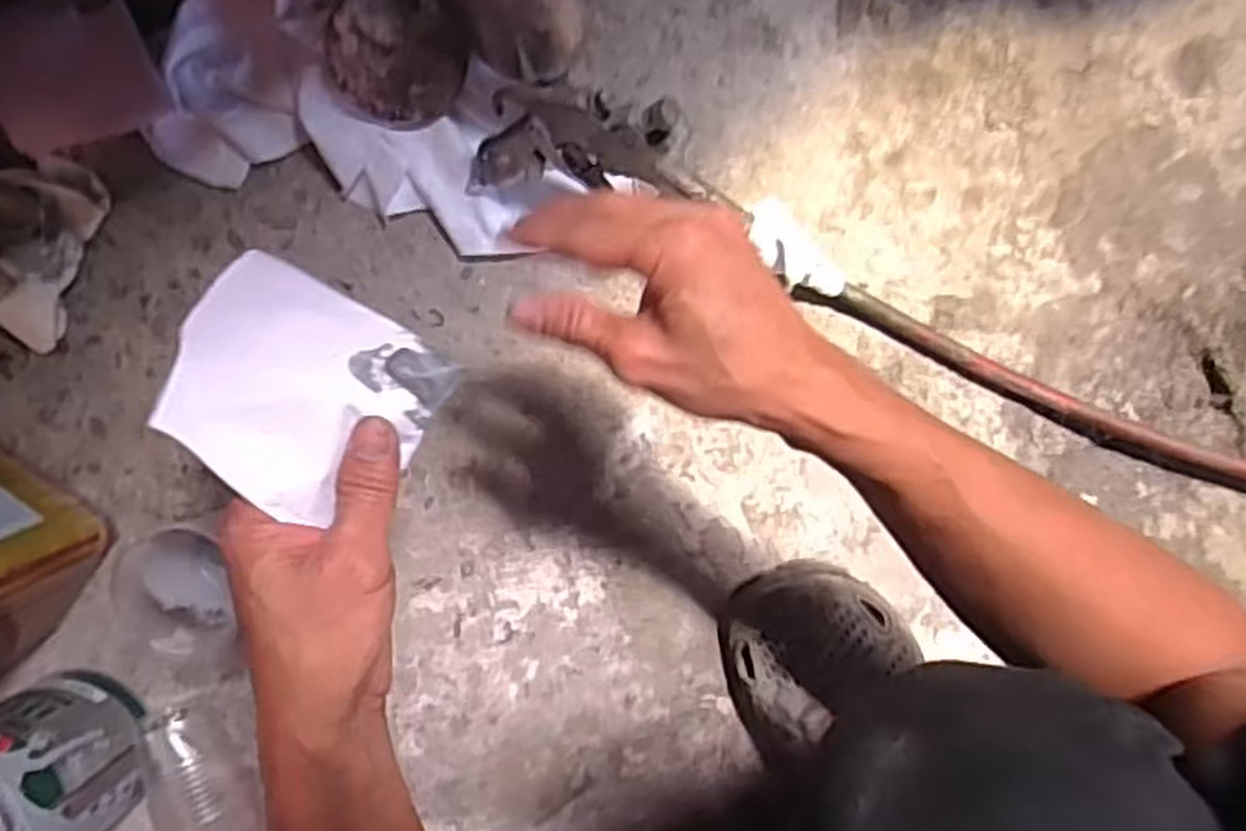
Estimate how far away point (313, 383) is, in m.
0.371
